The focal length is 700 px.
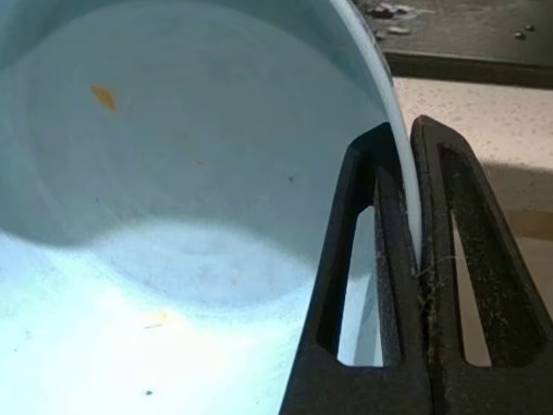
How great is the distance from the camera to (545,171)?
0.397 metres

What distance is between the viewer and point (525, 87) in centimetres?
44.1

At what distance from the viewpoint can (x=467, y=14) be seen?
0.484 meters

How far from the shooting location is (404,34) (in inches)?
18.36

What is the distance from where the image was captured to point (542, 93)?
1.439 ft

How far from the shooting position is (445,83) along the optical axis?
444 millimetres

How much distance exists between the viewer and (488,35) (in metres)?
0.469

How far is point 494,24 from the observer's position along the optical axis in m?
0.476
